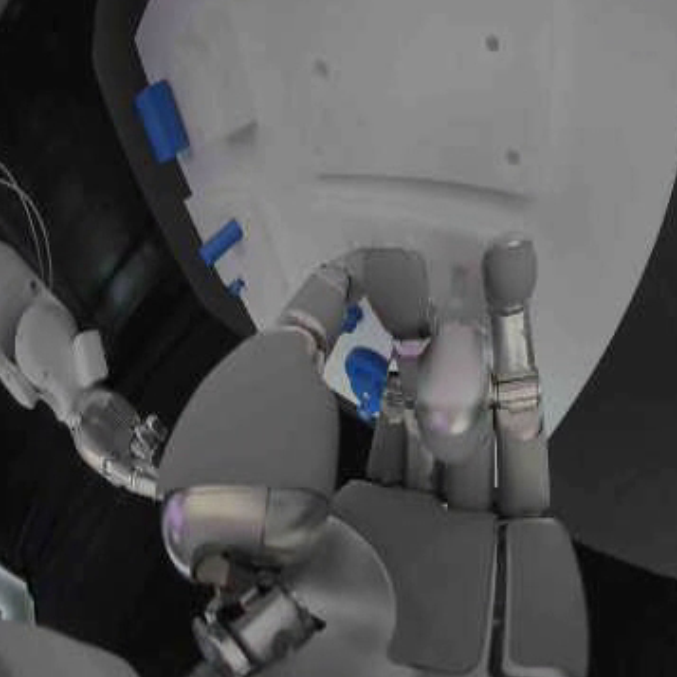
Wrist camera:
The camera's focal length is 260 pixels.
estimated depth of the spot at column 401, row 186: 4.1 inches
the spot at column 194, row 260 z distance from camera: 17.2 inches
distance camera to the spot at column 416, row 120: 3.0 inches
the spot at column 148, row 167 range from camera: 13.0 inches
the spot at column 226, row 243 observed depth: 7.5 inches
measured depth of the spot at column 145, row 391: 40.0 inches
the spot at column 148, row 167 to the spot at column 442, row 294 straight line: 18.8 inches
estimated 3D distance, the spot at column 401, row 186 to the spot at column 145, row 391: 52.7 inches
